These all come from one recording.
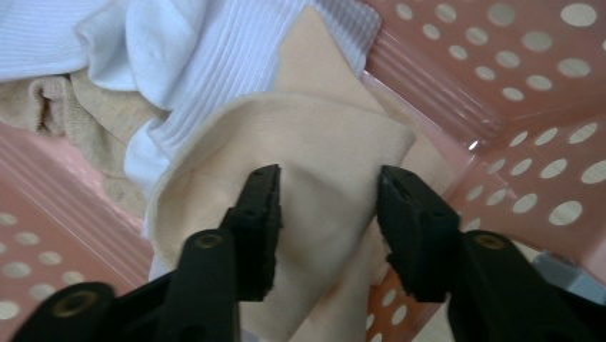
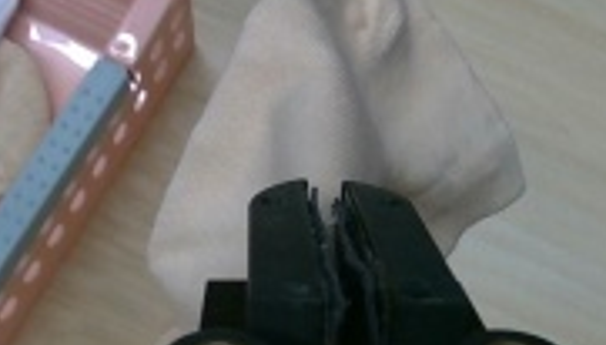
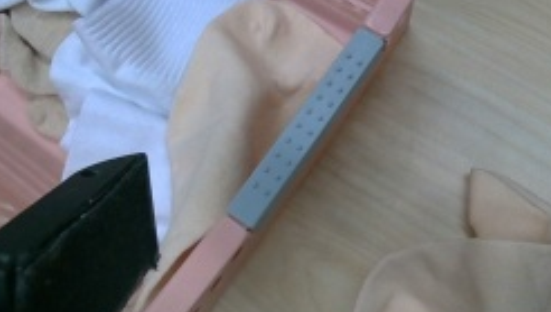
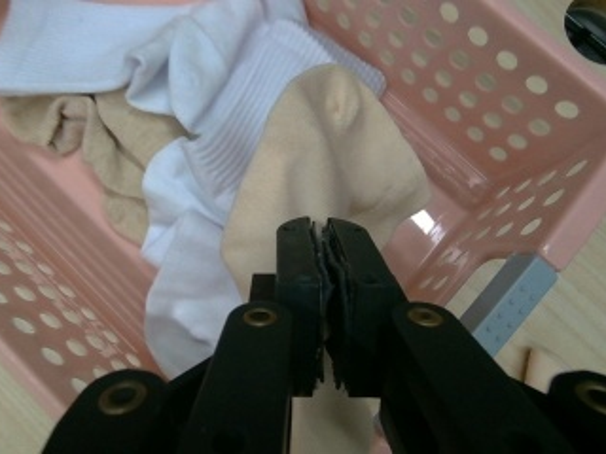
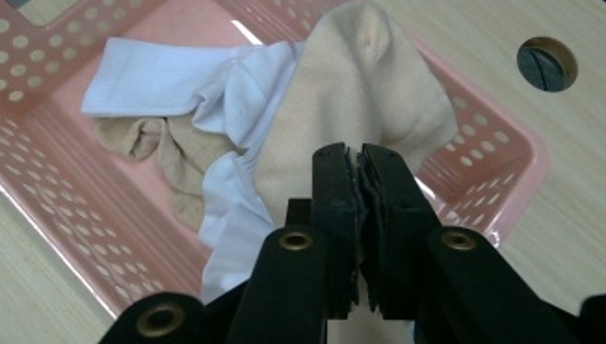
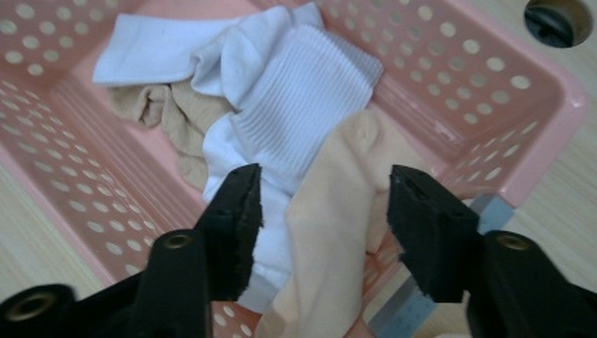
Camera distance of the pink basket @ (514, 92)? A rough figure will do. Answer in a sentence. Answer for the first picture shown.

The range from the camera to the pink basket @ (514, 92) is 13 centimeters.

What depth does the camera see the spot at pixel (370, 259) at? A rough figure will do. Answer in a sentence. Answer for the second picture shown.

By my estimate, the spot at pixel (370, 259) is 9 centimeters from the camera.

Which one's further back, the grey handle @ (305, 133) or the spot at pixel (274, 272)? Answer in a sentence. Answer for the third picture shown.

Out of the grey handle @ (305, 133) and the spot at pixel (274, 272), the one further from the camera is the spot at pixel (274, 272).

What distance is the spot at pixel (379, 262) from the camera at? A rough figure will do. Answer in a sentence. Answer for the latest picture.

The picture puts the spot at pixel (379, 262) at a depth of 18 centimeters.

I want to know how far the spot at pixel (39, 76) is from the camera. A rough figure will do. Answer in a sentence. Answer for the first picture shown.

In camera coordinates, the spot at pixel (39, 76) has a depth of 15 centimeters.

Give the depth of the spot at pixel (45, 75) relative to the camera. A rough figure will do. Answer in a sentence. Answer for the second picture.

By my estimate, the spot at pixel (45, 75) is 30 centimeters from the camera.

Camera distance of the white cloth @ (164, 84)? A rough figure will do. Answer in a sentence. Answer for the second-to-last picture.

Looking through the camera, the white cloth @ (164, 84) is about 29 centimeters away.

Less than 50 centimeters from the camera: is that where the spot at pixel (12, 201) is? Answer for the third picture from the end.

yes

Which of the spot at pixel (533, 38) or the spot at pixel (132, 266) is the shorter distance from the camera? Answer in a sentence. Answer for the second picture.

Depth-wise, of the spot at pixel (533, 38) and the spot at pixel (132, 266), the nearer is the spot at pixel (132, 266).

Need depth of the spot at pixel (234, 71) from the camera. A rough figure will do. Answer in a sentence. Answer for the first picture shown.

Looking through the camera, the spot at pixel (234, 71) is about 14 centimeters away.

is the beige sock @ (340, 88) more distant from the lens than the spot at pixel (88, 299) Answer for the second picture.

no

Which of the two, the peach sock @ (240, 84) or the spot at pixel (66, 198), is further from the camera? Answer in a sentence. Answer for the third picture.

Of the pair the peach sock @ (240, 84) and the spot at pixel (66, 198), the one farther out is the peach sock @ (240, 84).

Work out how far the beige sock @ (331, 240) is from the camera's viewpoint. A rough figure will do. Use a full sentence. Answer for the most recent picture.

The camera's distance to the beige sock @ (331, 240) comes out to 16 centimeters.

